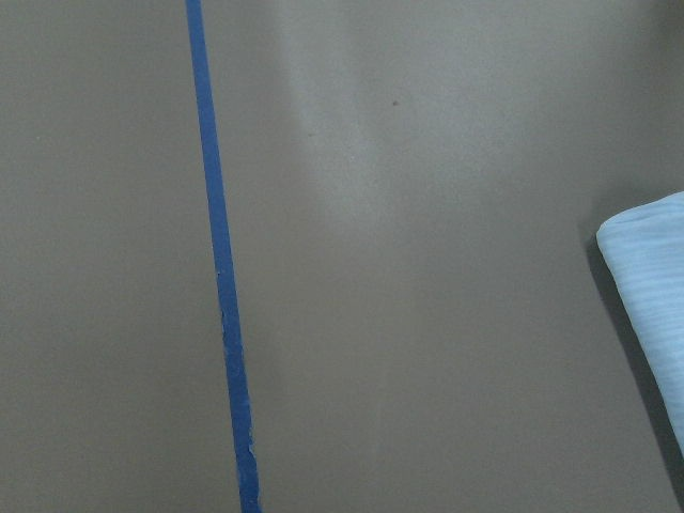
1. How far does the spot at pixel 269,233 lie from the point of view of this shot in cm?
29.1 cm
2. Compute the depth of the spot at pixel 528,305 in camera coordinates. (Unit: cm)
28.7 cm
3. Find the depth of the spot at pixel 336,161. (Unit: cm)
30.8 cm
4. Please report the distance between the lens and the spot at pixel 281,128. (Unit: cm)
31.2 cm
5. Which is closer to the camera if you compare the spot at pixel 114,378 and the spot at pixel 140,80?
the spot at pixel 114,378
6. Please determine how far apart the spot at pixel 528,305 and the spot at pixel 269,233 are. (Unit: cm)
15.6 cm
